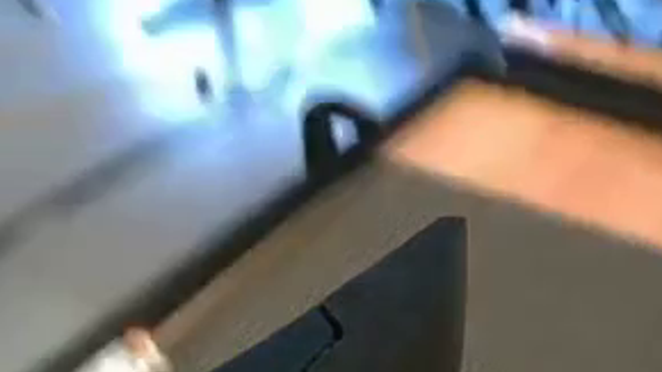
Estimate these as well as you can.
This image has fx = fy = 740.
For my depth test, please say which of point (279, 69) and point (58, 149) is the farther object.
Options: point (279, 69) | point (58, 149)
point (279, 69)
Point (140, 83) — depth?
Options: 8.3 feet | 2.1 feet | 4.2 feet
8.3 feet
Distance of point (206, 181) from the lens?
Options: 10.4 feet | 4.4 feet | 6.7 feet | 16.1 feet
6.7 feet
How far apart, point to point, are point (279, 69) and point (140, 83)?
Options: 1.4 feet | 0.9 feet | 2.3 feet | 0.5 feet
1.4 feet
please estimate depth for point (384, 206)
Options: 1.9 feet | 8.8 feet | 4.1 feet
1.9 feet
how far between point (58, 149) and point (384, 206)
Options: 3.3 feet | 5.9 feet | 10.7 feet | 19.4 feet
5.9 feet
